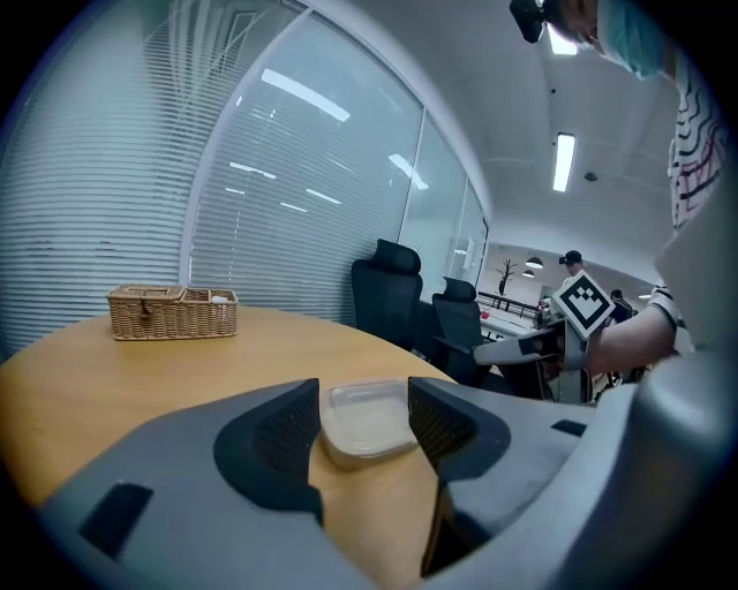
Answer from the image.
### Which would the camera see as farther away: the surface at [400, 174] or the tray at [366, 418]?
surface at [400, 174]

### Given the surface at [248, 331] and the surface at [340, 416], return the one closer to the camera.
surface at [340, 416]

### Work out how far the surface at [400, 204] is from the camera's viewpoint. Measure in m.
1.099

